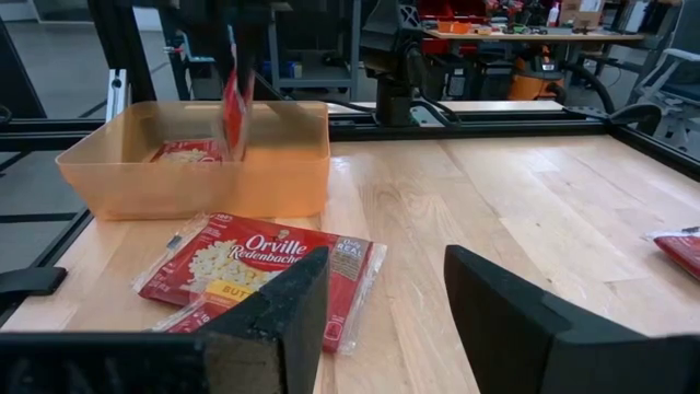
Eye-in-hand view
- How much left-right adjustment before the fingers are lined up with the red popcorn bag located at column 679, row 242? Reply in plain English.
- Estimate: 28.7cm right.
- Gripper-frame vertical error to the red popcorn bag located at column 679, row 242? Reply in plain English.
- The gripper should go 9.3cm down.
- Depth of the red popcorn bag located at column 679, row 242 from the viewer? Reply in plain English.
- 32.0cm.
